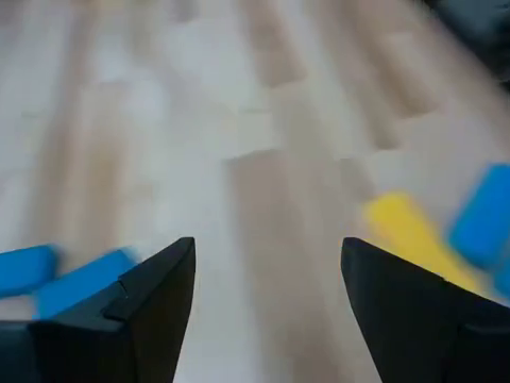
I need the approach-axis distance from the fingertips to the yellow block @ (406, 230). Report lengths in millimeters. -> 92mm.
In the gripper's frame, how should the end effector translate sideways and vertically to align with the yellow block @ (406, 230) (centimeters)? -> Go 9.1cm right and 3.6cm down.
